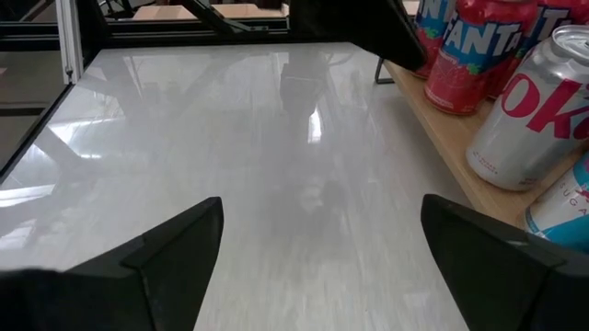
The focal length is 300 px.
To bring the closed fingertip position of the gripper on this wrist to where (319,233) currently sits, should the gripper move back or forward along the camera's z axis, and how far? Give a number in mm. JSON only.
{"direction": "forward", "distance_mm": 177}

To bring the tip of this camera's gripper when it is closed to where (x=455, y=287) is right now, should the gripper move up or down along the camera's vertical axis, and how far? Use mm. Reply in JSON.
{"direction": "down", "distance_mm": 19}

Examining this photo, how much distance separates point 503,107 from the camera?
23.2 centimetres

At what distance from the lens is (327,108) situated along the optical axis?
41.6cm

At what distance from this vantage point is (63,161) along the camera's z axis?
0.346m

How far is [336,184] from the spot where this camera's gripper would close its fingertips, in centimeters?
22.0

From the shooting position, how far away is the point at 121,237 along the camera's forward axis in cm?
28.1

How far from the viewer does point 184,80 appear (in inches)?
18.12

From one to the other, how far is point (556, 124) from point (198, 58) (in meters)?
0.483

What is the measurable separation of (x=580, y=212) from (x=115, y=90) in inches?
21.09

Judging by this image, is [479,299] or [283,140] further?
[283,140]

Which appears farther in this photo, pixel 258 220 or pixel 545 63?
pixel 258 220

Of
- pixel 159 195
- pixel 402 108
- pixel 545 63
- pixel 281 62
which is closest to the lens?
pixel 545 63

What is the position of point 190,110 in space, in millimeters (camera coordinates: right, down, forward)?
(-143, -76, 410)

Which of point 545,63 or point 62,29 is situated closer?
point 545,63

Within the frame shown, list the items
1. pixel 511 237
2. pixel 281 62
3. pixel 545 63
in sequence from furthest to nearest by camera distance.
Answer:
pixel 281 62
pixel 545 63
pixel 511 237

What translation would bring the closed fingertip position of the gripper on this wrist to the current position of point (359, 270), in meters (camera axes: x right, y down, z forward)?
(0.047, 0.074, 0.152)

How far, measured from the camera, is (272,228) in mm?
289

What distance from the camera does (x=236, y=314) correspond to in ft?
0.776

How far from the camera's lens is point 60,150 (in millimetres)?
358

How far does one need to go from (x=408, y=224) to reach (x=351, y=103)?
199 mm

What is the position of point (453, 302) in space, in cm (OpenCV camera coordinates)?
(13.1, 11.3, 24.3)

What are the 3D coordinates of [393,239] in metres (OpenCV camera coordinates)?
(0.094, 0.070, 0.281)

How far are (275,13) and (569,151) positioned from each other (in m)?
0.529

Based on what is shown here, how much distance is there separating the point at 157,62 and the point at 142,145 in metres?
0.205

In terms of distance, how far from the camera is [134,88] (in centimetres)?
44.6

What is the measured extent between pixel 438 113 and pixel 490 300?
0.963 feet
